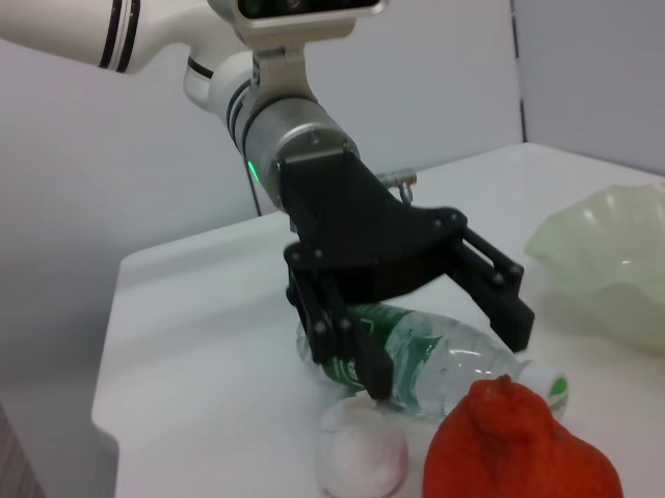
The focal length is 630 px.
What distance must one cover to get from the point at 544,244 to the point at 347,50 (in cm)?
47.8

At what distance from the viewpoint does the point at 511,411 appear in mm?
264

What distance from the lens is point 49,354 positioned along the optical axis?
84.5 centimetres

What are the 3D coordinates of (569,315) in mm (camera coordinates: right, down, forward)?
(169, 48, 465)

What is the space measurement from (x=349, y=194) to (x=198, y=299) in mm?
384

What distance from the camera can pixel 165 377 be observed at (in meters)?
0.506

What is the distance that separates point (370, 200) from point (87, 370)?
27.69 inches

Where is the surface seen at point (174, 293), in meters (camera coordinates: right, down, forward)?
(-0.176, 0.045, 0.670)

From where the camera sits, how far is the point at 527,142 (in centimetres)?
92.4

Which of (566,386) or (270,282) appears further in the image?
(270,282)

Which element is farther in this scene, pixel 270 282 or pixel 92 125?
pixel 92 125

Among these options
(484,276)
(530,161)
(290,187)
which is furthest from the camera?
(530,161)

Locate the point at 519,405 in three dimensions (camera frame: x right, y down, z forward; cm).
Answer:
(7.6, 6.5, 26.7)

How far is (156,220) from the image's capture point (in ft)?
2.731

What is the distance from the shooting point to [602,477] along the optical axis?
23.8 centimetres

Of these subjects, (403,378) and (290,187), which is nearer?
(290,187)

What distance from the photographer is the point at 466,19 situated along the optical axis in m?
0.850

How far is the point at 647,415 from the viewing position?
0.352 meters

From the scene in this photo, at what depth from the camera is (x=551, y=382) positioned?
32.9 cm

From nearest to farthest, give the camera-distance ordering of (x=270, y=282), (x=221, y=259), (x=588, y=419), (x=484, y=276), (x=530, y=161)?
(x=484, y=276), (x=588, y=419), (x=270, y=282), (x=221, y=259), (x=530, y=161)

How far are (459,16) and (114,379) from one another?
2.080 ft

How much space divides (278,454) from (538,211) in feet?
1.347

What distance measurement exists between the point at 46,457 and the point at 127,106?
503mm
